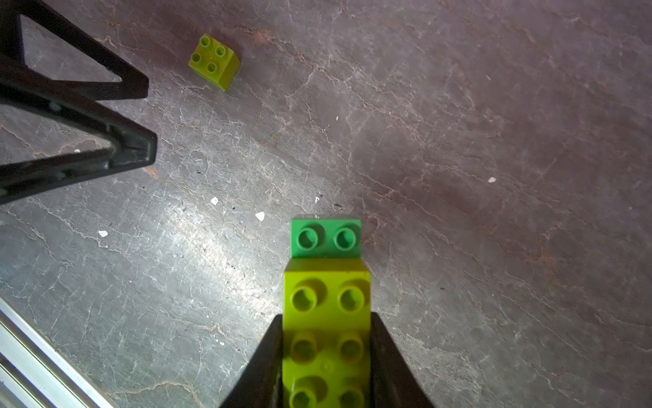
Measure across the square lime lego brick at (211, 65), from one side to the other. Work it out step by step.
Physical size: about 3.4 cm
Edge pixels: (204, 78), (225, 45)
Size in pixels = sqrt((225 - 204)^2 + (78 - 45)^2) = 39 px
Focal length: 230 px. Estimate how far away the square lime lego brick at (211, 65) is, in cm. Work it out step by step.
Depth = focal length * physical size / size in pixels = 230 * 3.4 / 39 = 20.1 cm
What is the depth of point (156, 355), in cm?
23.4
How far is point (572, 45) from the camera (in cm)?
23.7
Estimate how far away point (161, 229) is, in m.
0.23
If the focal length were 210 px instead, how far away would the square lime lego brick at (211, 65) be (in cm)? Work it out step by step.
Depth = focal length * physical size / size in pixels = 210 * 3.4 / 39 = 18.3 cm
